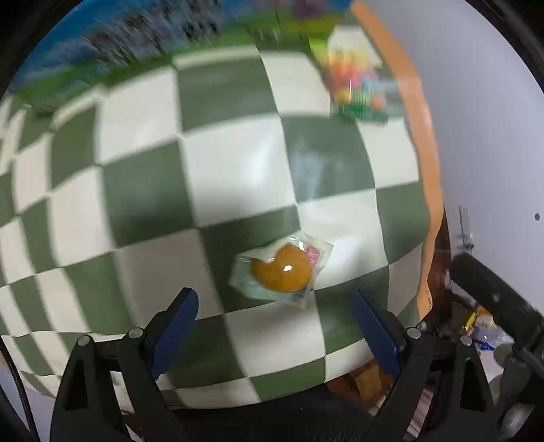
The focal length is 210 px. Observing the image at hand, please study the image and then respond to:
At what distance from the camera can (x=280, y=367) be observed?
172mm

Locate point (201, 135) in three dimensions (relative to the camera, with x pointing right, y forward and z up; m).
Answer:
(-0.052, 0.135, 0.071)

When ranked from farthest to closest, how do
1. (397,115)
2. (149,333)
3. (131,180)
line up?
1. (397,115)
2. (131,180)
3. (149,333)

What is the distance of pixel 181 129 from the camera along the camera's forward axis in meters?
0.13

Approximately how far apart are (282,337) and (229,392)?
0.287 ft

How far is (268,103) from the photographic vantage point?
0.468ft

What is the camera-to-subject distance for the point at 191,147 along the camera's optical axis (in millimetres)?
134

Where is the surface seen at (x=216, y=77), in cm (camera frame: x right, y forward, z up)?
(-4.5, 12.8, 12.4)

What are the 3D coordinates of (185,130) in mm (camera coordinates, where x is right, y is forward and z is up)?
(-64, 131, 76)

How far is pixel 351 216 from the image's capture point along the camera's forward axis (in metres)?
0.17

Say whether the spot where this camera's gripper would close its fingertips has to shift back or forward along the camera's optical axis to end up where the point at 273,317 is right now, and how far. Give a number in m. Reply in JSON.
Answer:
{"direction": "forward", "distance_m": 0.033}

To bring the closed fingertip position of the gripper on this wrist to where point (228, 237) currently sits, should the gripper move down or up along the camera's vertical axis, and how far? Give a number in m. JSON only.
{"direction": "up", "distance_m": 0.032}

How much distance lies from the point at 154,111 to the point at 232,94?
0.206 ft

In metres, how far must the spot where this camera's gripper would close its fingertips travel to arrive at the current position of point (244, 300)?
0.04

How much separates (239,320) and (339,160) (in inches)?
6.10

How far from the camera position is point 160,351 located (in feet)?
0.21

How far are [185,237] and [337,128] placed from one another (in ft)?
0.50

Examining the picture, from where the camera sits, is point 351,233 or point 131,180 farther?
point 351,233

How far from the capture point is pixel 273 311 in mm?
163

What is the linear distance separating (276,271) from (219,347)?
0.286ft

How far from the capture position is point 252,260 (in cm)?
15.1

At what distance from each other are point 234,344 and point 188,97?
0.20 metres

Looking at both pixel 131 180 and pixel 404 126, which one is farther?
pixel 404 126

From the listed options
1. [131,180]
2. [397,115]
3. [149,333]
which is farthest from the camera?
[397,115]

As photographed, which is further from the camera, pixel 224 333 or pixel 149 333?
pixel 224 333

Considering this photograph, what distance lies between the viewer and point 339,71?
5.62 inches

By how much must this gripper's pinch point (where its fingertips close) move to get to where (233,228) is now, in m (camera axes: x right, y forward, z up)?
(-0.028, 0.018, 0.038)
